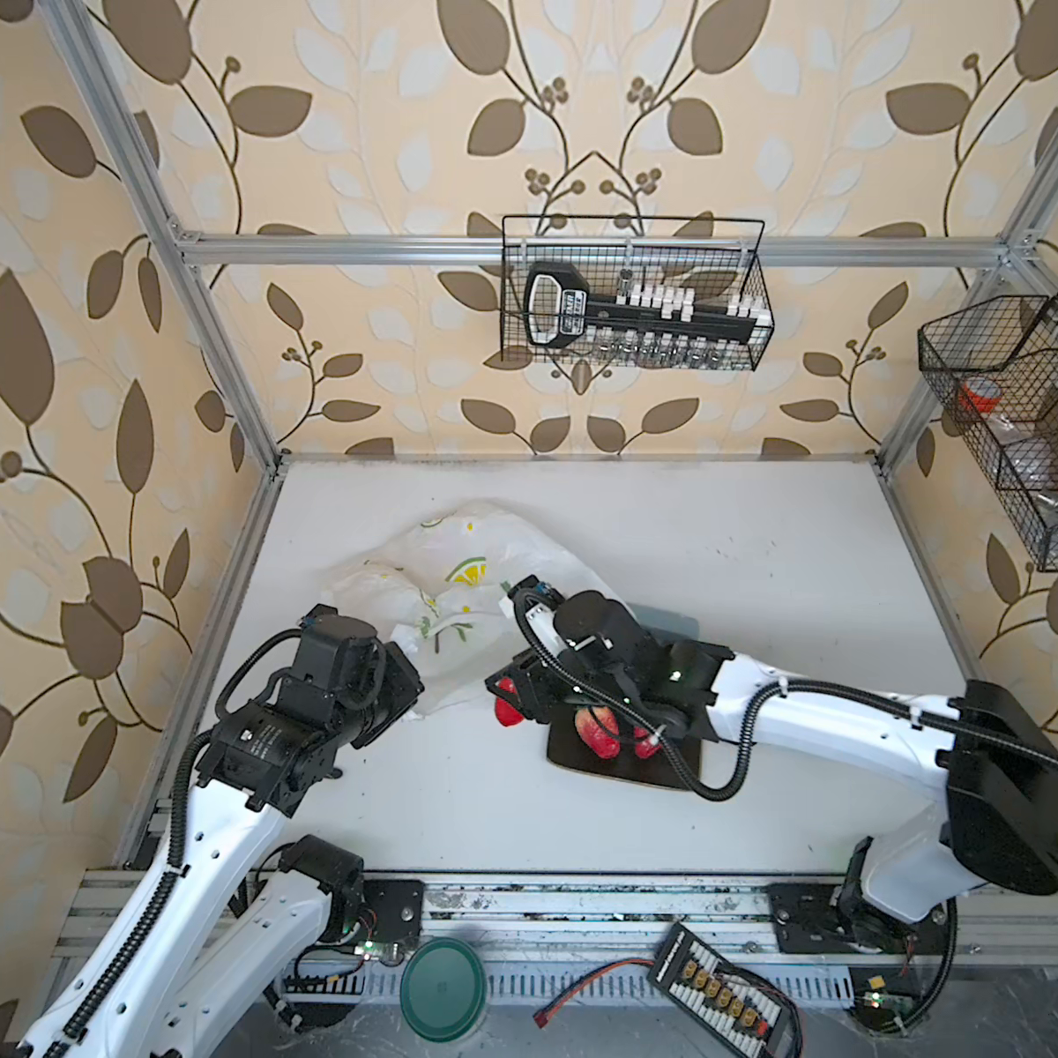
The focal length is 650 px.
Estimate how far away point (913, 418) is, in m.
1.162
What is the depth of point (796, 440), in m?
1.233
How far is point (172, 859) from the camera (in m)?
0.445
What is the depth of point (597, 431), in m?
1.213
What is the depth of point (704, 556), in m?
1.090
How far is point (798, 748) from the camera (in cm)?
52.0
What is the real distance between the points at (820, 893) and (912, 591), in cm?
51.2
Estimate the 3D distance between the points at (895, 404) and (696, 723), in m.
0.867
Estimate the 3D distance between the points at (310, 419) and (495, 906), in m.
0.864
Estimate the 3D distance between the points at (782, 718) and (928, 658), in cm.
59.1
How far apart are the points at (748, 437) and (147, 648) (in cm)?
105.0
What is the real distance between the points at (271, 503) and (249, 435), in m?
0.136
